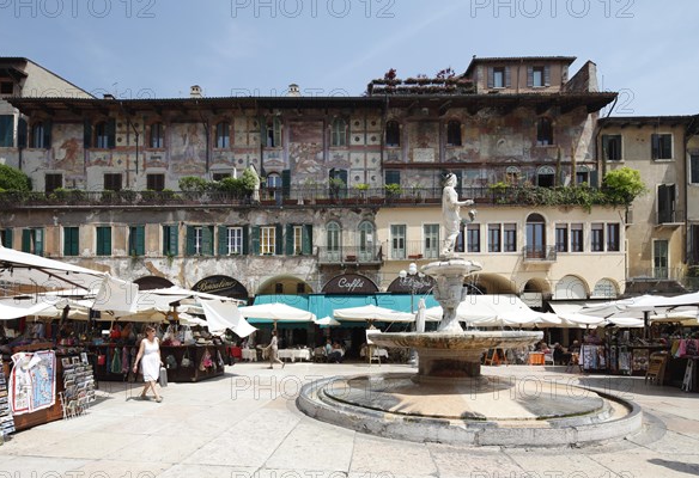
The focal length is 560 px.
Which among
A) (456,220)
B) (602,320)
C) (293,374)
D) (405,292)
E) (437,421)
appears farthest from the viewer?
(405,292)

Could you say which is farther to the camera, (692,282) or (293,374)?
(692,282)

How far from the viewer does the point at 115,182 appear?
3326cm

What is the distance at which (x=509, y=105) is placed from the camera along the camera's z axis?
109 feet

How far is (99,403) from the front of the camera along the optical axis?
11234 millimetres

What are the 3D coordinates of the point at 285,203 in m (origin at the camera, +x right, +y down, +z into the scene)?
(-3.59, -1.98, 31.40)

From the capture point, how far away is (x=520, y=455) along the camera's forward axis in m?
7.55

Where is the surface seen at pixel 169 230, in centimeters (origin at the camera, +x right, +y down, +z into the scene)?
(-989, -49, 3077)

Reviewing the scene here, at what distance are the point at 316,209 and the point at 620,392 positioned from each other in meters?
19.8

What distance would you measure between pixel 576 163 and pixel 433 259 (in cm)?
1087

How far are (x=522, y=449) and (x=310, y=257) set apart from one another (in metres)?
23.4

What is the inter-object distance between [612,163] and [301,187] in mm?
18768

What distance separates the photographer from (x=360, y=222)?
31.1m

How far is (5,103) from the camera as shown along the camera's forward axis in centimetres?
3404

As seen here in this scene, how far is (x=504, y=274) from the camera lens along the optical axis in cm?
3065

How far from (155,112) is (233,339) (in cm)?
1472

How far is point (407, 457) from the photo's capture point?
7243 millimetres

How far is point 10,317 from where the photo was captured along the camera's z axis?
10.5m

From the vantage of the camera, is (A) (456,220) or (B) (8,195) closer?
(A) (456,220)

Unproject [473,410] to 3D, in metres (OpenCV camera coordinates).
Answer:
(1.97, 2.74, 8.96)

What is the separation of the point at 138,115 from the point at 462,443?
31269mm

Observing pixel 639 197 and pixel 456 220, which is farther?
pixel 639 197

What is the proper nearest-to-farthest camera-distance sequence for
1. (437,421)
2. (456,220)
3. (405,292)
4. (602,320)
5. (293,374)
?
(437,421) < (456,220) < (293,374) < (602,320) < (405,292)
